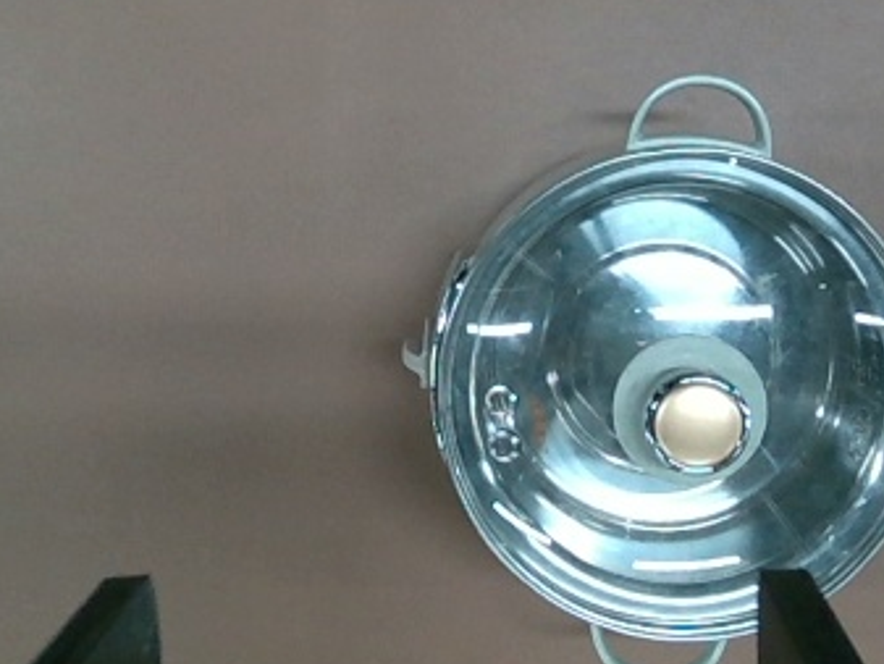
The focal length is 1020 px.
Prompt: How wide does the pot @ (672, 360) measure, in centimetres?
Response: 23.9

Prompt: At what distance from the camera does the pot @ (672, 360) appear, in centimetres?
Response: 45.5

